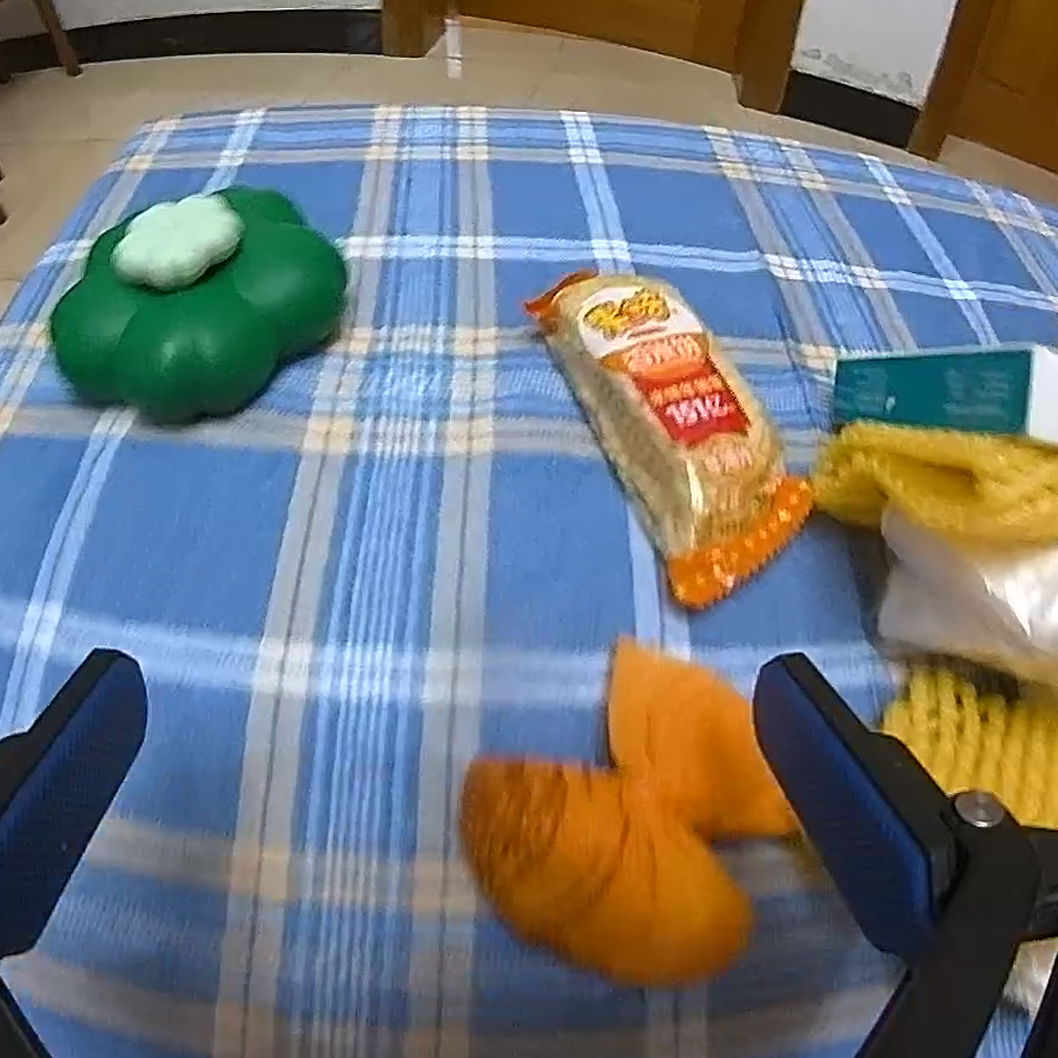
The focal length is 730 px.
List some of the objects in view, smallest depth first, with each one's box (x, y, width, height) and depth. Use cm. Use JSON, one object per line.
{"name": "packaged snack", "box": [525, 271, 286, 338], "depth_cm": 16.7}
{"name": "green flower-shaped object", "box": [49, 187, 297, 236], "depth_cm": 18.7}
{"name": "green flower-shaped object", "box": [113, 194, 131, 97], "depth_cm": 19.2}

